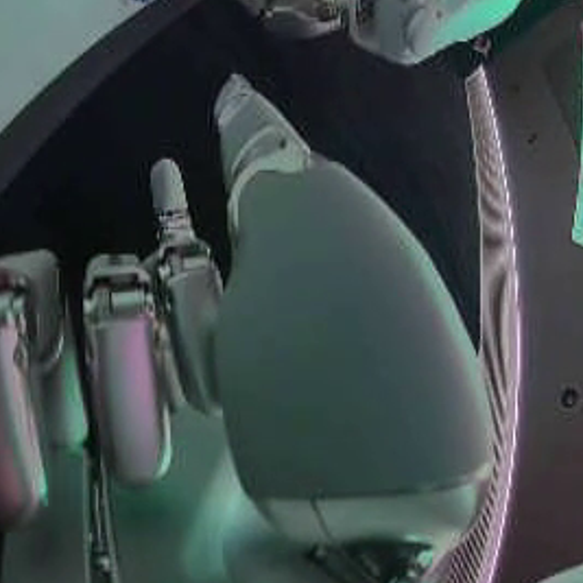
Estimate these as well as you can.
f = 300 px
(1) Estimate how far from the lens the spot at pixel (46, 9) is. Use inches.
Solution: 4.4
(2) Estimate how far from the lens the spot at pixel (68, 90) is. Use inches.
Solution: 8.5
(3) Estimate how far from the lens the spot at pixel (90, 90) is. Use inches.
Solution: 10.1
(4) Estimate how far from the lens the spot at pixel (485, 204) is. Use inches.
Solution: 62.7
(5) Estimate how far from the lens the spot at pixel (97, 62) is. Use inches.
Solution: 9.2
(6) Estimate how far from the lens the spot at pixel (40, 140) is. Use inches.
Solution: 8.4
